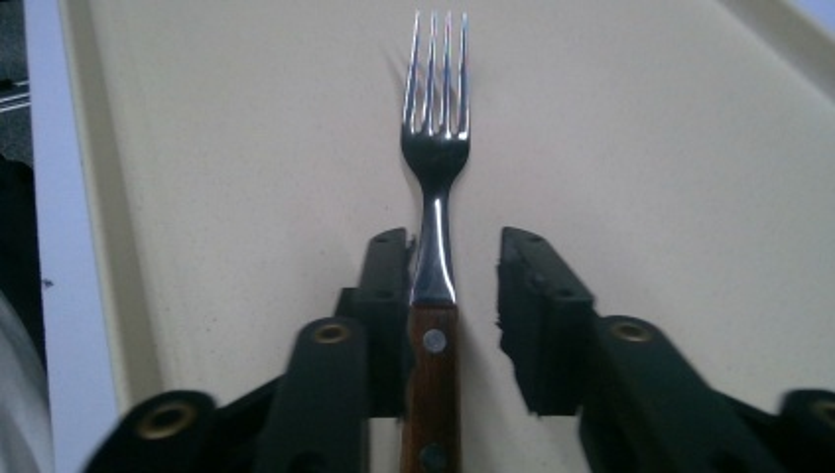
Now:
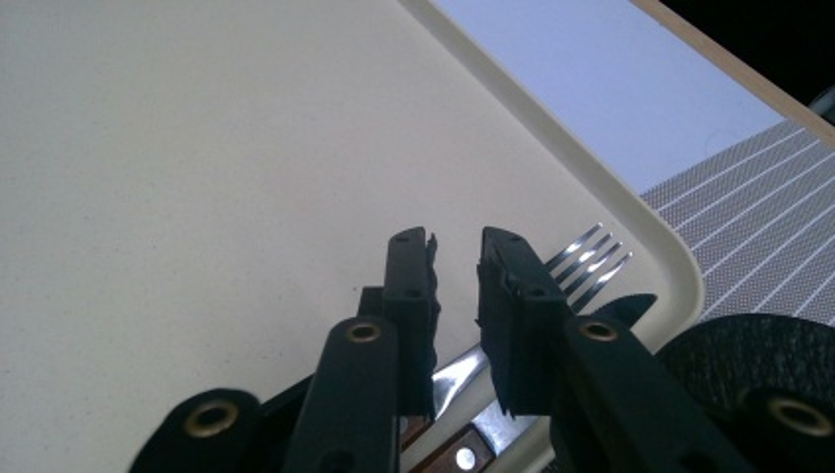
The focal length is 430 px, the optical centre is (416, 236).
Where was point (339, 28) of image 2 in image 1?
out of view
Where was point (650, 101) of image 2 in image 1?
out of view
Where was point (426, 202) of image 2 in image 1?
[726, 244]
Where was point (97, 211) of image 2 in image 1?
[332, 244]
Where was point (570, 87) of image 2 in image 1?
out of view
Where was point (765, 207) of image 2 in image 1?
out of view
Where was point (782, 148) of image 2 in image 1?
out of view
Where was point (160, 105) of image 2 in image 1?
[384, 101]
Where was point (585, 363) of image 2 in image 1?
on the gripper
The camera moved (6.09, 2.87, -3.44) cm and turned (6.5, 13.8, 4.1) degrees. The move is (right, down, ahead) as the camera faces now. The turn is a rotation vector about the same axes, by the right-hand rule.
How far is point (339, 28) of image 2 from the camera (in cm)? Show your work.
Match in image 1: out of view, so can't triangulate
Depth ~ 24.8 cm
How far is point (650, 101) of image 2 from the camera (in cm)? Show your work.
Match in image 1: out of view, so can't triangulate
Depth ~ 28.5 cm
